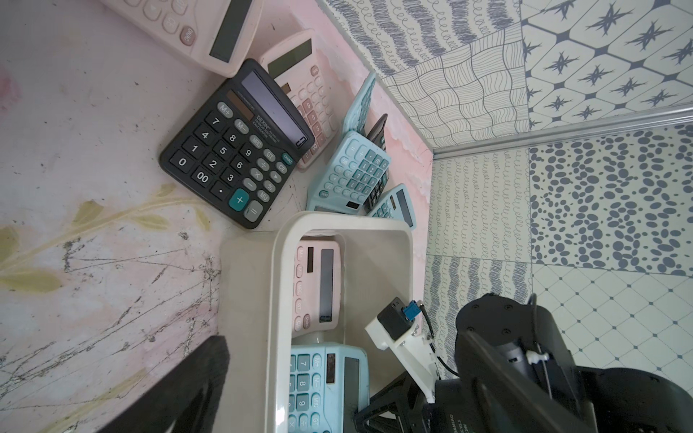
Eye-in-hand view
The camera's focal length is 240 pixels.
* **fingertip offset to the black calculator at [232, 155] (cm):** 12.0 to the left, then 1.8 up, then 20.2 forward
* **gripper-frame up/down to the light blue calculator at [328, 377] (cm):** 22.0 down
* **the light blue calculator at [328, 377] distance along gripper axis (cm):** 11.8
